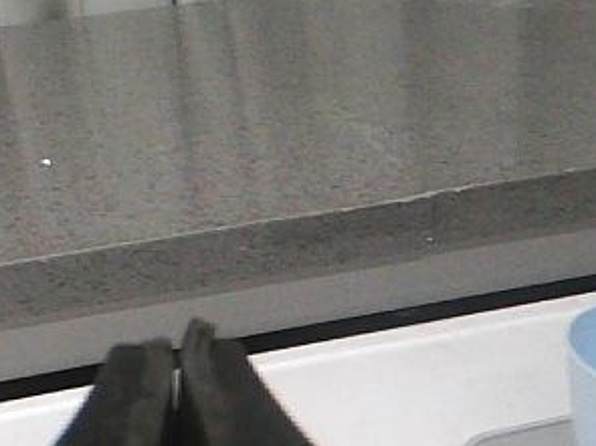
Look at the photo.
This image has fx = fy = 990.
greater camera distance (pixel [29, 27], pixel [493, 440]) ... pixel [29, 27]
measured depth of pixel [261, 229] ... 61.6 centimetres
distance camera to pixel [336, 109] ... 79.3 centimetres
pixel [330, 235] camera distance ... 63.3 centimetres
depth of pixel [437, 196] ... 64.5 centimetres
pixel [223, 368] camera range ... 11.3 centimetres
